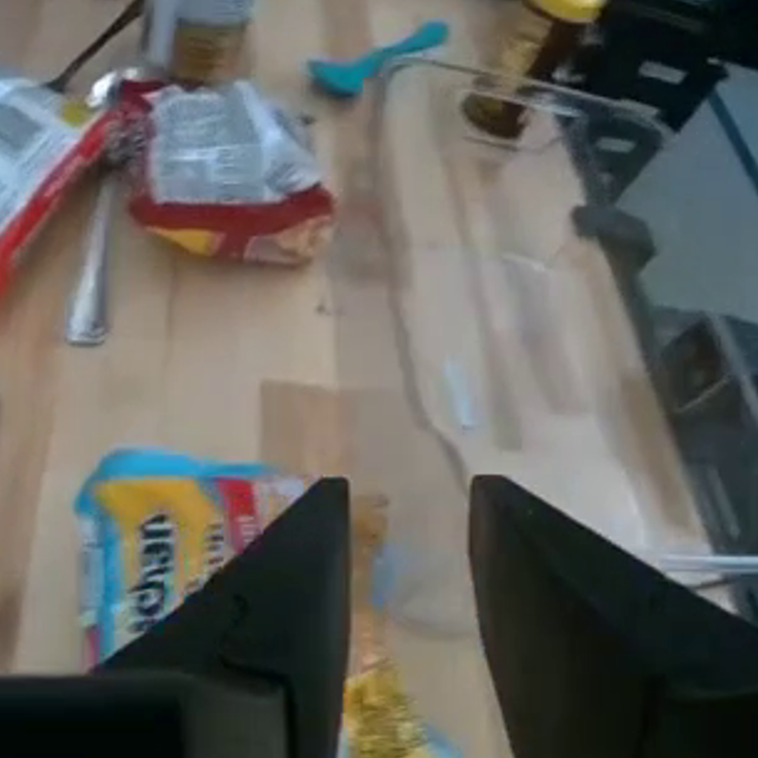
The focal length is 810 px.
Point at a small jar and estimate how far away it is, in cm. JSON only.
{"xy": [555, 8], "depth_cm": 49.0}
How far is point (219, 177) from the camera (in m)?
0.369
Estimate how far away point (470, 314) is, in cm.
45.1
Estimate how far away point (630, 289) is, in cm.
51.0
